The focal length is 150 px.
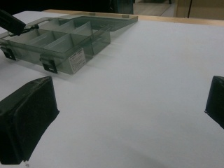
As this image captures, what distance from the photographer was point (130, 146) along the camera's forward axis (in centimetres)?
14.9

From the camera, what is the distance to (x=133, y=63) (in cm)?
26.0

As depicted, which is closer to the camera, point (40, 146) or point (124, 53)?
point (40, 146)

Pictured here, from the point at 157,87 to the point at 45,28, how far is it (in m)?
0.29

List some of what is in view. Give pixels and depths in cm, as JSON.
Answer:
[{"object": "box", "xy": [63, 38], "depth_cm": 27.7}]

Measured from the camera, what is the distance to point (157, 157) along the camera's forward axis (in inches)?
5.37

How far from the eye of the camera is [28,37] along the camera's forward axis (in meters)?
0.32

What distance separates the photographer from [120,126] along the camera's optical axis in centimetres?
16.7

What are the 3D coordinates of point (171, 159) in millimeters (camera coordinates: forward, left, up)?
(133, -53, -68)

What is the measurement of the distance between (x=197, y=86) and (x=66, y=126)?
17.4cm

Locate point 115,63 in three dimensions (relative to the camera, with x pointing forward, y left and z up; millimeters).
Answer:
(268, -6, 36)

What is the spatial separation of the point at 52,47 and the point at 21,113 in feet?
0.72

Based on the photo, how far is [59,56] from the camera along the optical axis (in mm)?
234

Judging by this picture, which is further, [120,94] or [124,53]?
[124,53]

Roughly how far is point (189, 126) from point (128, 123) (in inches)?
2.55

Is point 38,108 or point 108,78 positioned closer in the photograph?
point 38,108

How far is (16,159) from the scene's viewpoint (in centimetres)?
6.3

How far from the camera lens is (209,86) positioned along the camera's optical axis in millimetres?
195
